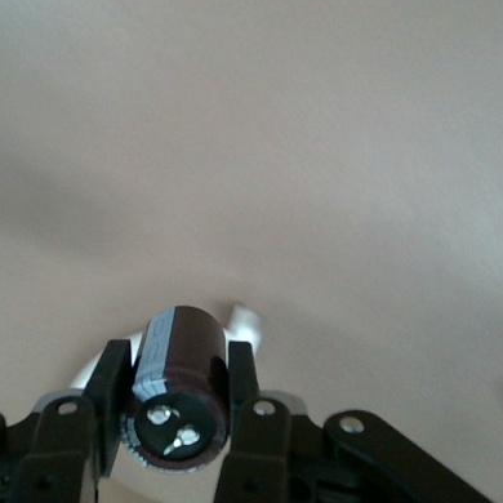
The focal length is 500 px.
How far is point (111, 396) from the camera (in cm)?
13.0
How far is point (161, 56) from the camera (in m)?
0.261
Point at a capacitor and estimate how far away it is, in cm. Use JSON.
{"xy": [177, 374], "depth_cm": 13.1}
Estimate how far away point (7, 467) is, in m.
0.105
